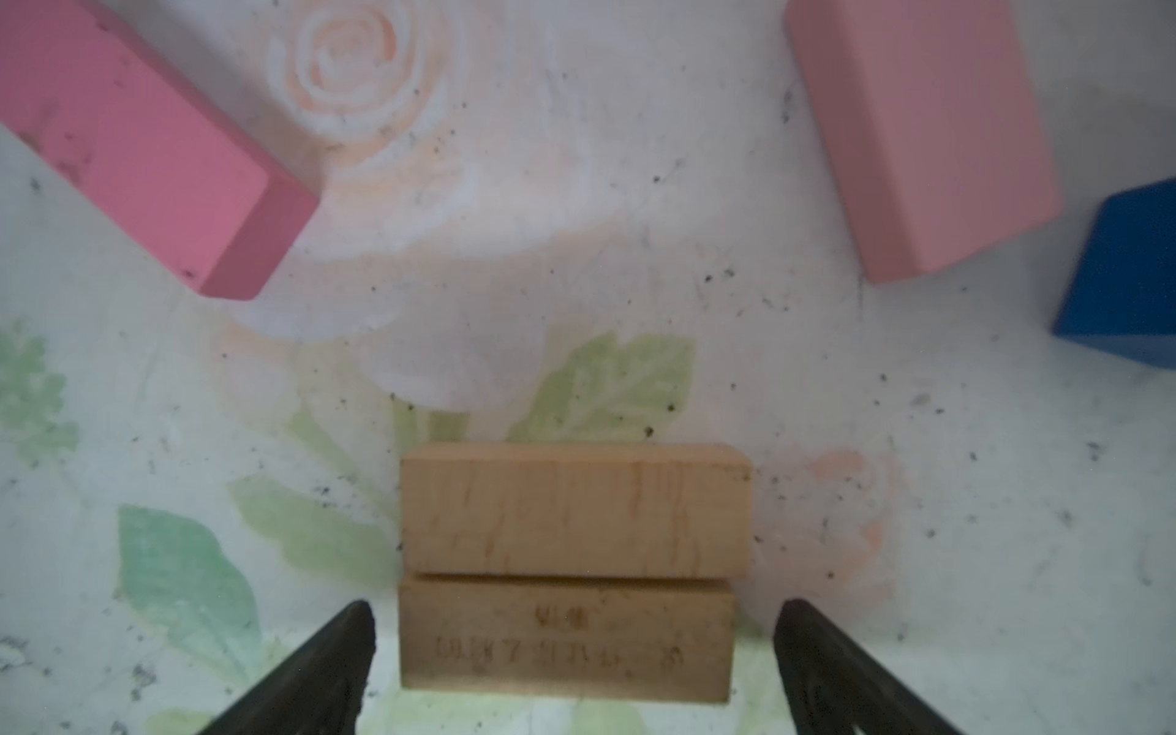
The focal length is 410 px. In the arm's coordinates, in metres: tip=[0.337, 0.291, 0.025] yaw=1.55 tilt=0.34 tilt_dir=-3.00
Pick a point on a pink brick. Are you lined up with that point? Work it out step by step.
Pink brick: pixel (95, 100)
Where the gripper would land: (572, 625)
Error right in the picture ≈ -0.092 m
Error up in the picture ≈ 0.105 m
Picture right, in the arm's axes = (cos(yaw), sin(yaw)) = (cos(1.55), sin(1.55)) = (0.021, 1.000)
Picture up, in the arm's axes = (-sin(yaw), cos(yaw)) = (-1.000, 0.021)
Move = error right × picture right + error up × picture up = -0.092 × (0.021, 1.000) + 0.105 × (-1.000, 0.021) = (-0.107, -0.090) m
Target = tip + move = (0.337, 0.291) + (-0.107, -0.090) = (0.230, 0.201) m
Distance to move = √((-0.107)² + (-0.090)²) = 0.140 m
Lined up (within 0.02 m)? 0.140 ≥ 0.02, so no
